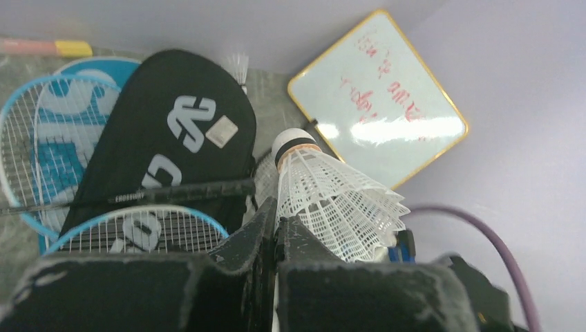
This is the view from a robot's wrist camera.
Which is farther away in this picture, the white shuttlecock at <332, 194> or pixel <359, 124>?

pixel <359, 124>

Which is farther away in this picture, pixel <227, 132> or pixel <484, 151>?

pixel <484, 151>

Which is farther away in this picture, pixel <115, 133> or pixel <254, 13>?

pixel <254, 13>

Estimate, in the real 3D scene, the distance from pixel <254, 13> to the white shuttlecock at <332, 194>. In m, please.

0.495

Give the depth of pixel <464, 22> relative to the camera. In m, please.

0.663

